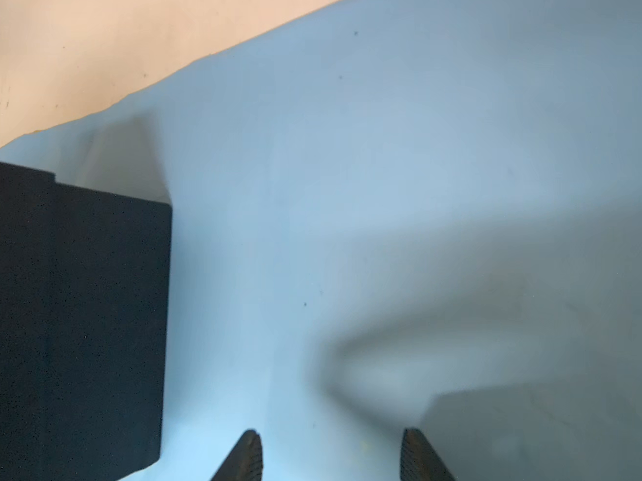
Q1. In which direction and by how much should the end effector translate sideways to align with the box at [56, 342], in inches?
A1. left 4.3 in

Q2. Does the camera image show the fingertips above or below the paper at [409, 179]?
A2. below

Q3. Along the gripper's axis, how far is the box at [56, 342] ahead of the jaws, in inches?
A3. 1.6 in

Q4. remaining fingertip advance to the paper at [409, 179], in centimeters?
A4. 4.2 cm

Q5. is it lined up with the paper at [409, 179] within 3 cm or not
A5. no

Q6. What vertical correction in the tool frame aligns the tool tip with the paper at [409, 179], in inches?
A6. up 2.5 in

